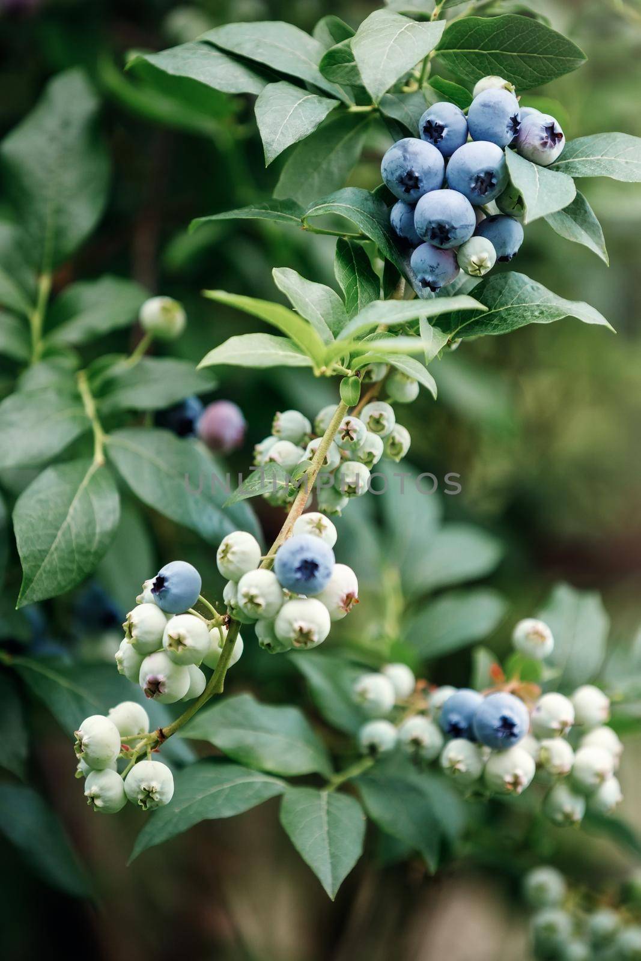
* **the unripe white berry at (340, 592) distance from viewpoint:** 10.6 inches
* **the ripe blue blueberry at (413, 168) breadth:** 0.6 inches
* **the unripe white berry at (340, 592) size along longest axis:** 0.5 inches
